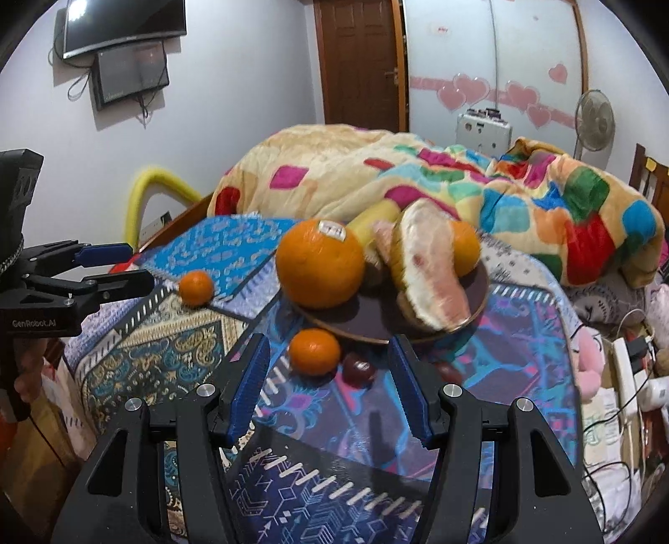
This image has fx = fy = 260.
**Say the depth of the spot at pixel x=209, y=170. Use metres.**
About 1.379m

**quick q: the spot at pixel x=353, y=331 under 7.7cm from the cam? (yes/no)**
No

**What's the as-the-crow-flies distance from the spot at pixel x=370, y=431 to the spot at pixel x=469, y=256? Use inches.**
About 6.3in

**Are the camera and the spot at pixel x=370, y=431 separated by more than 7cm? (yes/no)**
Yes

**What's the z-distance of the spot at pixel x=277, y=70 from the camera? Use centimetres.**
About 164.7cm

